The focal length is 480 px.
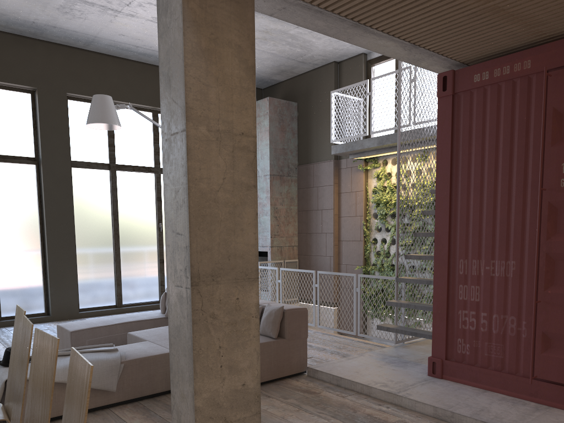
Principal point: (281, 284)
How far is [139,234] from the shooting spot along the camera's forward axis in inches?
406

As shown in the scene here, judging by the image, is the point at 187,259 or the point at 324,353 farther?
the point at 324,353

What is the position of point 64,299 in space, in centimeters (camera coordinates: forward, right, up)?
(927, -417, -29)

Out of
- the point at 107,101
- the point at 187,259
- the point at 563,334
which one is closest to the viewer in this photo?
the point at 187,259

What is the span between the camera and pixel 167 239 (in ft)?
10.5

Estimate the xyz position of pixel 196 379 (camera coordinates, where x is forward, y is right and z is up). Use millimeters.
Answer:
(3077, -542, -605)

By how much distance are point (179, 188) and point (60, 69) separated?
7613mm

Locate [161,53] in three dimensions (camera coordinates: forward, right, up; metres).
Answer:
(3.06, -0.76, 1.47)

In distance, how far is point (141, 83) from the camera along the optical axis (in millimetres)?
9885

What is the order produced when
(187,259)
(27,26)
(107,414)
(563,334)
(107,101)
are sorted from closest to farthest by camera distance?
1. (187,259)
2. (563,334)
3. (107,414)
4. (107,101)
5. (27,26)

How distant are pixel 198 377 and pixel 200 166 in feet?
4.35

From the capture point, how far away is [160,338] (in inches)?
217

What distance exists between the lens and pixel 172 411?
11.0ft

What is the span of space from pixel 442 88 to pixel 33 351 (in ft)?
14.2

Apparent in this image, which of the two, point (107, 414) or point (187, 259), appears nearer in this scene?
point (187, 259)

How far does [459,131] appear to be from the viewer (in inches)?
186

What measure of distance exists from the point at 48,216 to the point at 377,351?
6564 mm

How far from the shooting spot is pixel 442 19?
12.1 feet

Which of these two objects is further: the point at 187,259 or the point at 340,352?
the point at 340,352

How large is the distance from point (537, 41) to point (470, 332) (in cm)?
267

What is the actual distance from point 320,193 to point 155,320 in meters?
5.14

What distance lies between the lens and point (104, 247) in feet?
32.4

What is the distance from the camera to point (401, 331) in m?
5.89
